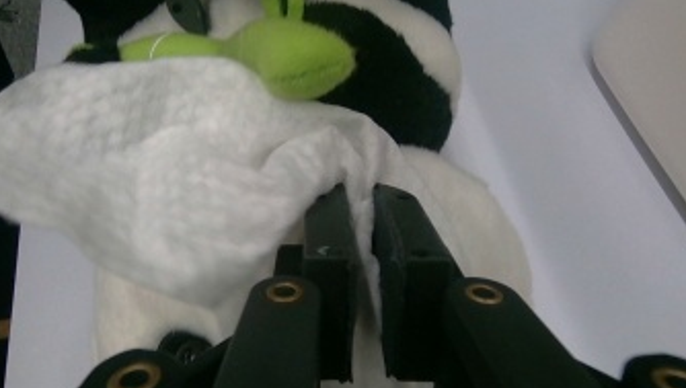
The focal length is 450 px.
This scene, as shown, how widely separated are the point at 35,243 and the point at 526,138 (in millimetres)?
265

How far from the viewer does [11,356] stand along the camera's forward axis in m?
0.180

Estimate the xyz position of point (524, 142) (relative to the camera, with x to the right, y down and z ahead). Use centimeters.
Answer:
(10.3, -2.9, 26.2)

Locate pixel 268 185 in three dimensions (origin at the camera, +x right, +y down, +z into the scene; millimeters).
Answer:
(-17, -2, 97)

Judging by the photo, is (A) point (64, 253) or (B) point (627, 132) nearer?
(A) point (64, 253)

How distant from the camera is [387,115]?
0.147 meters

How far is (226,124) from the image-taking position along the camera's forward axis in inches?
4.08

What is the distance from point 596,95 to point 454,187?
21.6 cm

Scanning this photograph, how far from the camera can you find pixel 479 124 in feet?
0.869

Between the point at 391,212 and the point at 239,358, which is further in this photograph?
the point at 391,212

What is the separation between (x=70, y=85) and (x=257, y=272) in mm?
59

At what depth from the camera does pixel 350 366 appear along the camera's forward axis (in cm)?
7.8

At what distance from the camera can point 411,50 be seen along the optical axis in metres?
0.149

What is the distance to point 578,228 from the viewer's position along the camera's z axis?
0.240 m

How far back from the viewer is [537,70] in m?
0.289

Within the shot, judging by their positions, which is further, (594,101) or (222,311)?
(594,101)

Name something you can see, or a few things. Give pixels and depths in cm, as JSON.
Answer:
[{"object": "white wipe", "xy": [155, 187], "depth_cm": 9.6}, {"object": "panda", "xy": [391, 54], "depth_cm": 14.4}]

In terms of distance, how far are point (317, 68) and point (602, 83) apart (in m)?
0.241
